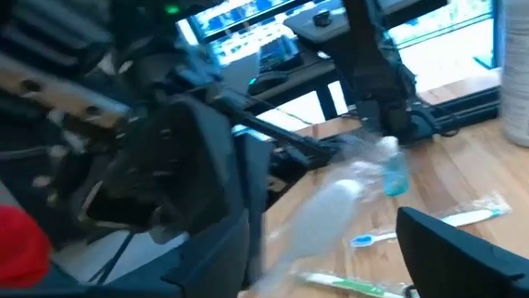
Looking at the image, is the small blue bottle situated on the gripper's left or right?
right

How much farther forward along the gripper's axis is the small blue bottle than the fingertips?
31 centimeters

